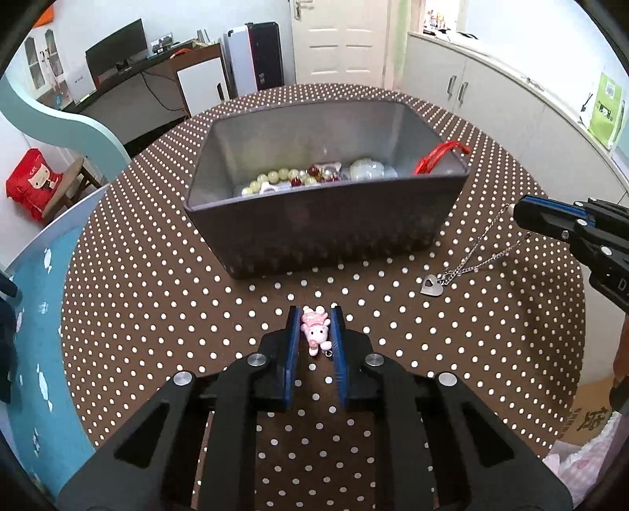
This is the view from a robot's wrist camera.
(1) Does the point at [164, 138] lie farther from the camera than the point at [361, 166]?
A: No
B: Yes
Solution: B
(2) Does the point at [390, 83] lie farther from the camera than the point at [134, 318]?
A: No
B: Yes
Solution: B
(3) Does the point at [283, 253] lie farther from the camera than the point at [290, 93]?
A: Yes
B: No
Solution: B
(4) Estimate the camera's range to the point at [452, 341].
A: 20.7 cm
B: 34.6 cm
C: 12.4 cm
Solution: C
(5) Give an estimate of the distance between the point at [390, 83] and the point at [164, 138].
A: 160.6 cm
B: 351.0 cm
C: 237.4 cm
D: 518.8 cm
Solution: C
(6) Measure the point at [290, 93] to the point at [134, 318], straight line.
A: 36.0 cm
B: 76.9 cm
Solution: A
